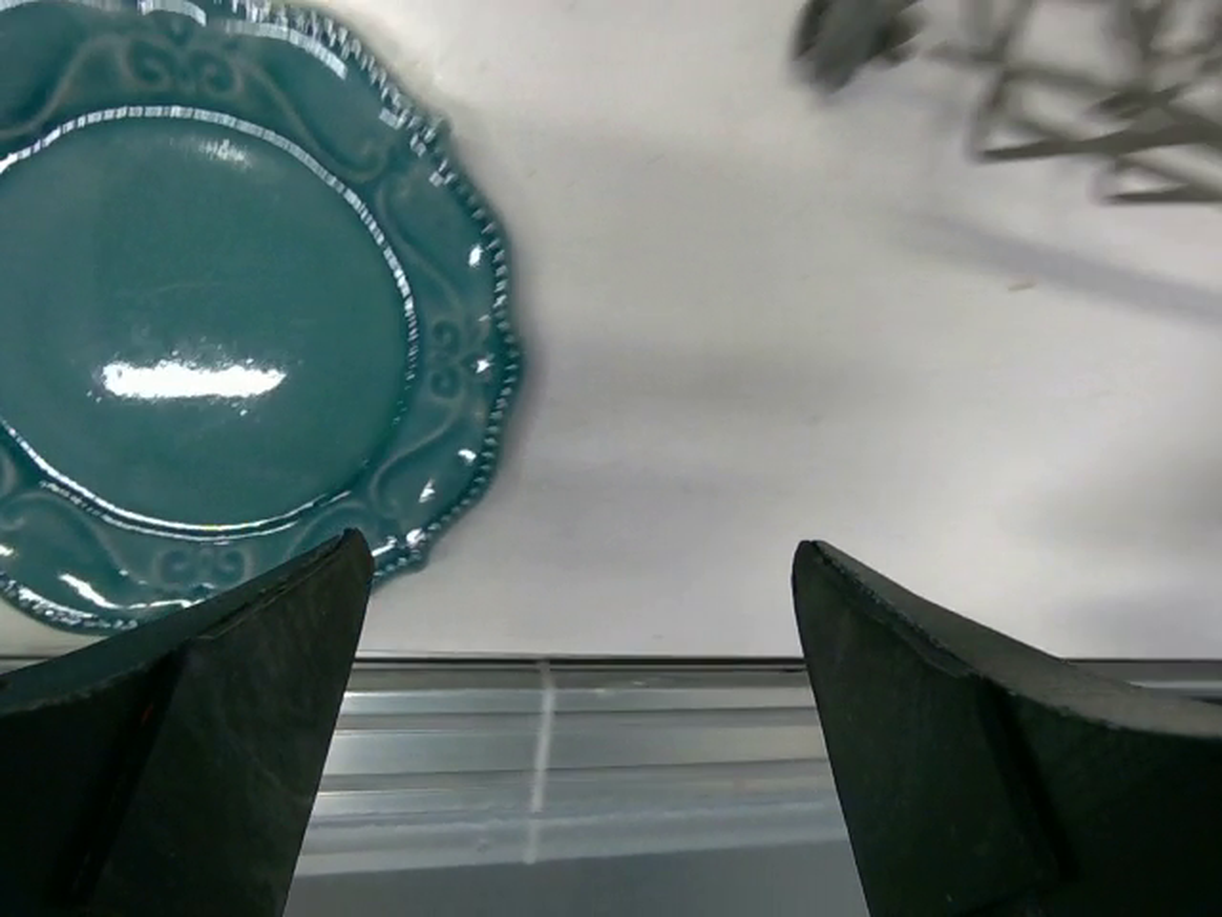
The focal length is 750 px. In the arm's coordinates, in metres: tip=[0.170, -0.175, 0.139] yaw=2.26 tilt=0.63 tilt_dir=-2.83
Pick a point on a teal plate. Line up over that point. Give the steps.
Teal plate: pixel (260, 358)
Where the gripper would land: (505, 416)
Error right in the image ~ -0.080 m
Error up in the image ~ 0.021 m
Image right, in the arm's axes = (cos(yaw), sin(yaw)) = (cos(2.26), sin(2.26)) = (-0.636, 0.772)
Image up, in the arm's axes = (-sin(yaw), cos(yaw)) = (-0.772, -0.636)
Move = error right * image right + error up * image up = -0.080 * (-0.636, 0.772) + 0.021 * (-0.772, -0.636) = (0.035, -0.075) m
Target = tip + move = (0.170, -0.175) + (0.035, -0.075) = (0.205, -0.250) m
Distance to move = sqrt(0.035**2 + (-0.075)**2) = 0.083 m
Lined up before moving (within 0.02 m)? 0.083 >= 0.02, so no
